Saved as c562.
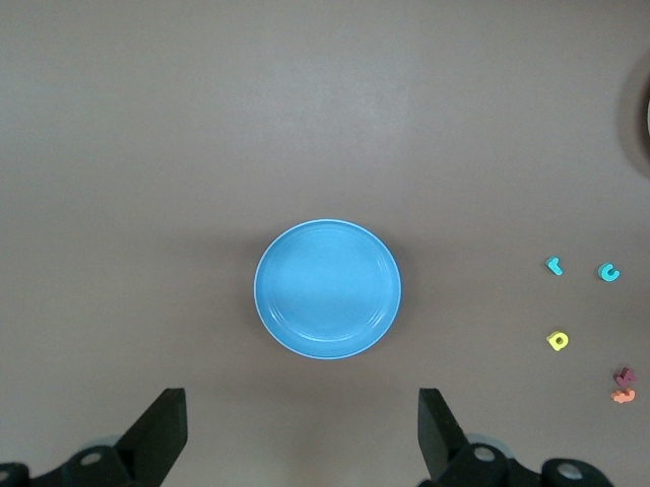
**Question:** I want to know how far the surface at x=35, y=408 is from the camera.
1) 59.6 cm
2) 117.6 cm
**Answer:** 1) 59.6 cm

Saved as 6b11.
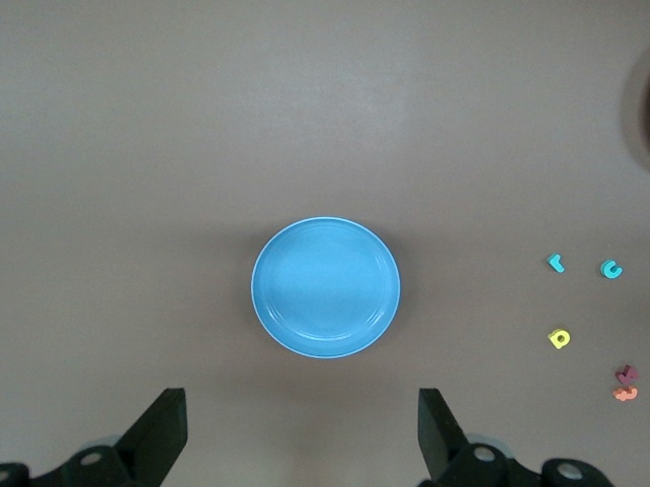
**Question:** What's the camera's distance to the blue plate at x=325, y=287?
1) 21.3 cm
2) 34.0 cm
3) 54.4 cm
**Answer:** 3) 54.4 cm

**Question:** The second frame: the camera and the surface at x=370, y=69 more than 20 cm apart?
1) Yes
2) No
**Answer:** 1) Yes

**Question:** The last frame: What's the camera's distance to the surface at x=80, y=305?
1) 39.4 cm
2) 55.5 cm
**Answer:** 2) 55.5 cm

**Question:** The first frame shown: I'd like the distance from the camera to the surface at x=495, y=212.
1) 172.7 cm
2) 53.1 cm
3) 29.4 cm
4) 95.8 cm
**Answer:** 2) 53.1 cm

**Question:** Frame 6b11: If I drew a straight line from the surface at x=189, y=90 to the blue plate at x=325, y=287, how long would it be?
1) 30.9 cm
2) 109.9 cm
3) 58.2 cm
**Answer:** 1) 30.9 cm

